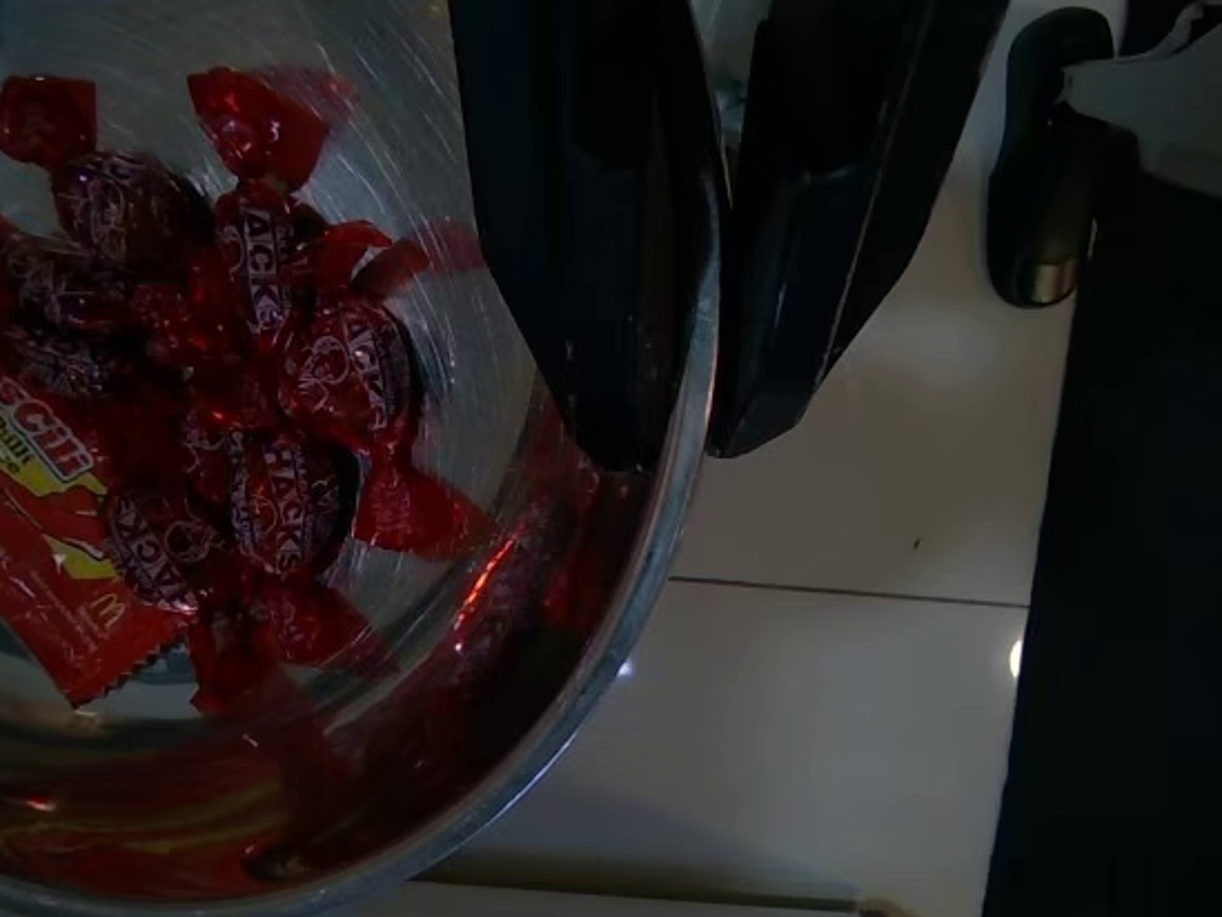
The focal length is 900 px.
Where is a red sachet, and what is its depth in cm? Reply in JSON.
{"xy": [123, 205], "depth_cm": 14.3}
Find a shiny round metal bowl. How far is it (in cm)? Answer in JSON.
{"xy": [58, 817], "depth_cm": 14.4}
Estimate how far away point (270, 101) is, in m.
0.14
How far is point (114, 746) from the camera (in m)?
0.16
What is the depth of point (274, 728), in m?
0.15
